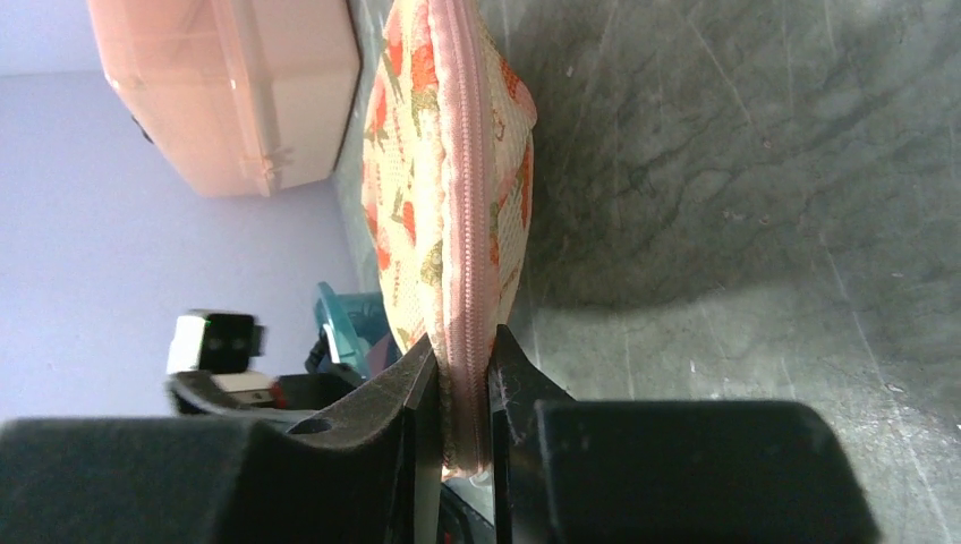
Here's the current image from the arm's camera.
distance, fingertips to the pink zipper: 0.065 metres
